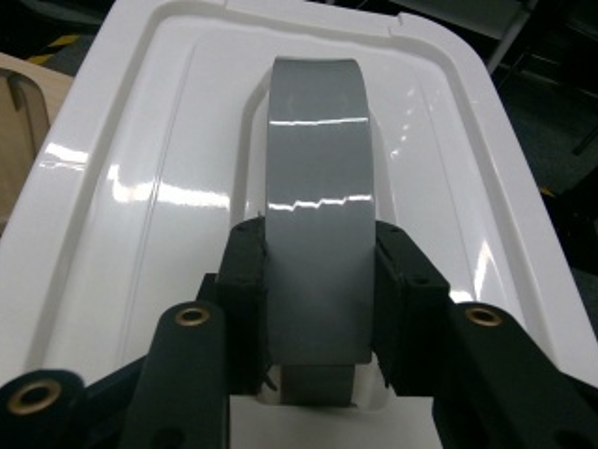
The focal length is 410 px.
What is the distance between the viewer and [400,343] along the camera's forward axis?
7.9 cm

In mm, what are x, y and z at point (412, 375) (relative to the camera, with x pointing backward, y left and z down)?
(-80, -22, 30)

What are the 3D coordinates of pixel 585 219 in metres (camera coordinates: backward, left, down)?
(-1.334, -0.914, -0.015)

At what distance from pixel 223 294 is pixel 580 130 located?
233.6cm

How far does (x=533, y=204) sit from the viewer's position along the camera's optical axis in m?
0.20

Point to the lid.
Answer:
(165,188)

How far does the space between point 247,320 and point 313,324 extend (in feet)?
0.08

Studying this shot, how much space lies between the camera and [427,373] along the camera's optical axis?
0.08m

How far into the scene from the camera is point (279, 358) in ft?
0.31

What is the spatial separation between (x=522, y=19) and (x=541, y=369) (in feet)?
6.05

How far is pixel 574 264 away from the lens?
1364 mm

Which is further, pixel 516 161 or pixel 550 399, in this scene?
pixel 516 161

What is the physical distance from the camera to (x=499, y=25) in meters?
1.67

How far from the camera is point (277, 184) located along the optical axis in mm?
97

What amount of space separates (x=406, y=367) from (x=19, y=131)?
316 millimetres

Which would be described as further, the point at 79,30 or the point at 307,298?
the point at 79,30

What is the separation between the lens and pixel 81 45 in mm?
1531

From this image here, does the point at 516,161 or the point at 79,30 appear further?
the point at 79,30
